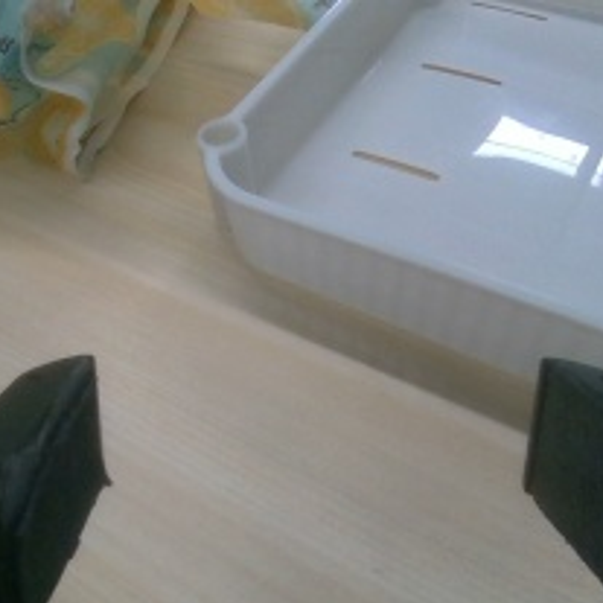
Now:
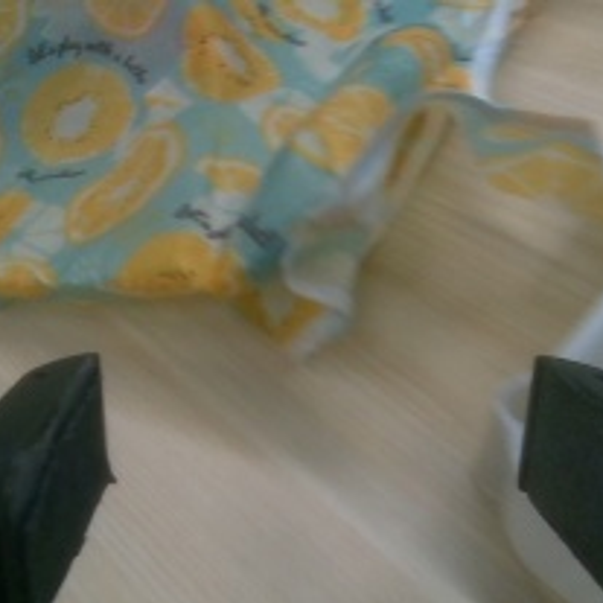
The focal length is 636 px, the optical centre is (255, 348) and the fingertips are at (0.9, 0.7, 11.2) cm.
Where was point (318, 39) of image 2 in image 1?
out of view
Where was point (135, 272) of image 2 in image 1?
out of view
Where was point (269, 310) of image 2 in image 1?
[48, 138]
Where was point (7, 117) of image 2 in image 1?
out of view
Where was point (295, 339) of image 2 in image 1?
[66, 150]
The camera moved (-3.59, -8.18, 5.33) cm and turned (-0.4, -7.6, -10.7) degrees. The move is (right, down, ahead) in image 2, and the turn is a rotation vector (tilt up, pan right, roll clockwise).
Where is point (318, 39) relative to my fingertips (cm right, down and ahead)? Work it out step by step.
In image 1: out of view, so can't triangulate
Depth by eye ~ 23.6 cm
Right of the camera = (x - centre x) * depth / focal length = (318 - 255) * 23.6 / 636 = 2.3 cm
Down from the camera = (y - centre y) * depth / focal length = (39 - 348) * 23.6 / 636 = -11.5 cm
Offset = (right, down, depth) - fingertips = (2.3, -11.5, 23.6) - (0.9, 0.7, 11.2) = (1.4, -12.2, 12.4) cm
Would the fingertips close on that exact spot? no
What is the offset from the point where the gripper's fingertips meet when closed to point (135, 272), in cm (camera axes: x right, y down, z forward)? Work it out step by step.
In image 1: out of view, so can't triangulate
Depth by eye ~ 18.9 cm
Right of the camera = (x - centre x) * depth / focal length = (135 - 255) * 18.9 / 636 = -3.6 cm
Down from the camera = (y - centre y) * depth / focal length = (272 - 348) * 18.9 / 636 = -2.3 cm
Offset = (right, down, depth) - fingertips = (-3.6, -2.3, 18.9) - (0.9, 0.7, 11.2) = (-4.5, -3.0, 7.7) cm
Would the fingertips close on that exact spot? no
